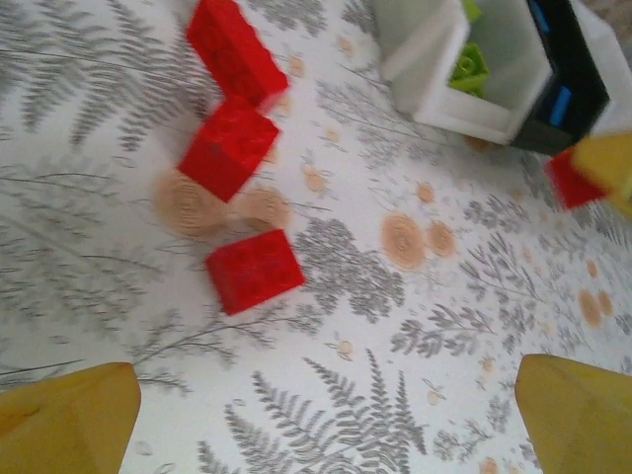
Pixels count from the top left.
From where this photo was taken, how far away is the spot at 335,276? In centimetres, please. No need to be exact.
It's about 23 cm away.
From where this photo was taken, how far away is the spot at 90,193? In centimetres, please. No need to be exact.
It's about 17 cm away.
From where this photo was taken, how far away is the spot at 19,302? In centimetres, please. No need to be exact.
It's about 15 cm away.
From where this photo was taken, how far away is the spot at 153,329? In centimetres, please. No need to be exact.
It's about 17 cm away.
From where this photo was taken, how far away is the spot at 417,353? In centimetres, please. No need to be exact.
It's about 25 cm away.
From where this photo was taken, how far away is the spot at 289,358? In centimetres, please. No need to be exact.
It's about 20 cm away.
